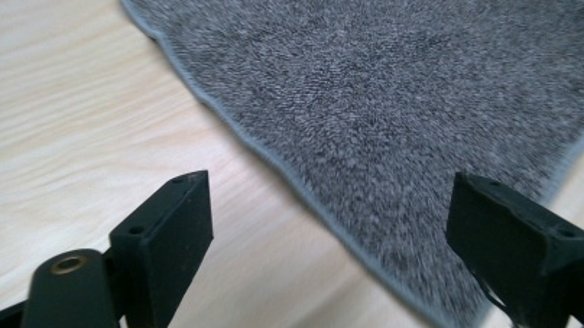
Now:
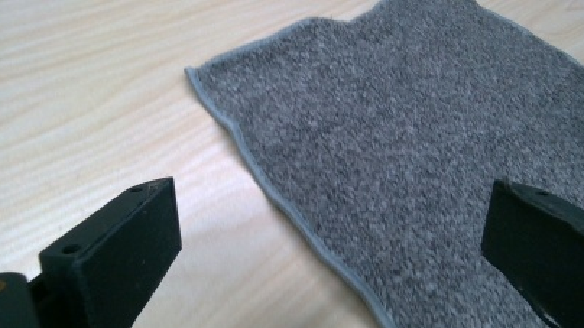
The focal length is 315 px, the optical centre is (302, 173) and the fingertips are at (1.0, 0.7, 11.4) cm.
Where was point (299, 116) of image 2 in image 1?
[229, 25]
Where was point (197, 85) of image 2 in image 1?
[128, 4]
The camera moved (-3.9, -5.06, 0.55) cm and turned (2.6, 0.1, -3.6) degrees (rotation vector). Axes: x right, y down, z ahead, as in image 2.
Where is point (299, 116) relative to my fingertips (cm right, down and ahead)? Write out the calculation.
In image 1: (229, 25)
Lens distortion: small
Corrected for the turn = (229, 25) rotated by (-2.6, -0.1, 3.6) degrees = (239, 38)
Disparity in y = 38 - 116 = -78 px
Pixels from centre = 38 - 173 = -135 px
Depth = (focal length * move down - pixels from centre * move ahead) / disparity = (315 * (-5.06) - (-135) * 0.55) / (-78) = (-1593.9 - (-74.25)) / (-78) = -1519.65 / (-78) = 19.5 cm
Right of the camera = (x - centre x) * depth / focal length = (299 - 302) * 19.5 / 315 = -0.2 cm
Down from the camera = (y - centre y) * depth / focal length = (116 - 173) * 19.5 / 315 = -3.5 cm
Offset = (right, down, depth) - fingertips = (-0.2, -3.5, 19.5) - (1.0, 0.7, 11.4) = (-1.2, -4.2, 8.1) cm
Between the fingers? no
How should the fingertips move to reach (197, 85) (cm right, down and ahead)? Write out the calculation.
In image 1: (128, 4)
Lens distortion: small
Corrected for the turn = (128, 4) rotated by (-2.6, -0.1, 3.6) degrees = (142, 12)
Disparity in y = 12 - 85 = -73 px
Pixels from centre = 12 - 173 = -161 px
Depth = (focal length * move down - pixels from centre * move ahead) / disparity = (315 * (-5.06) - (-161) * 0.55) / (-73) = (-1593.9 - (-88.55)) / (-73) = -1505.35 / (-73) = 20.6 cm
Right of the camera = (x - centre x) * depth / focal length = (197 - 302) * 20.6 / 315 = -6.9 cm
Down from the camera = (y - centre y) * depth / focal length = (85 - 173) * 20.6 / 315 = -5.8 cm
Offset = (right, down, depth) - fingertips = (-6.9, -5.8, 20.6) - (1.0, 0.7, 11.4) = (-7.9, -6.5, 9.2) cm
Between the fingers? no
